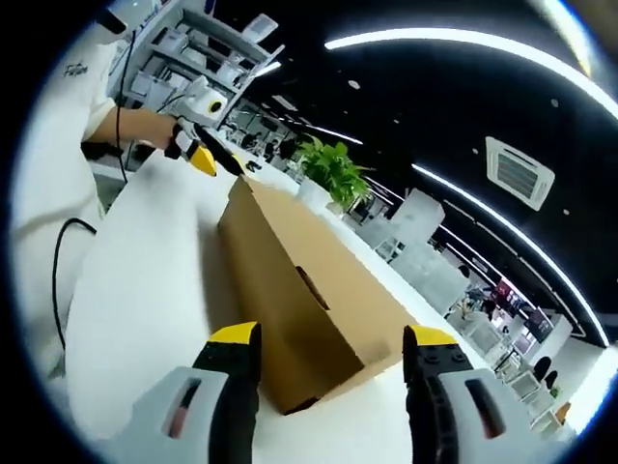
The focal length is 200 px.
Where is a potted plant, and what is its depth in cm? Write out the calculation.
Pixel: (333, 178)
Opposite edges: (303, 172), (360, 173)
Size in the image = sqrt((360 - 303)**2 + (173 - 172)**2) = 57 px
True size ~ 24.6 cm
Depth = focal length * true size / size in the image = 200 * 24.6 / 57 = 86.3 cm
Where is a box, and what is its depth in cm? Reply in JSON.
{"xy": [333, 324], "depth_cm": 11.3}
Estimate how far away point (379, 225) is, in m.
2.043
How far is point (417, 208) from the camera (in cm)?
520.8
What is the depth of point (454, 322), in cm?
212.0
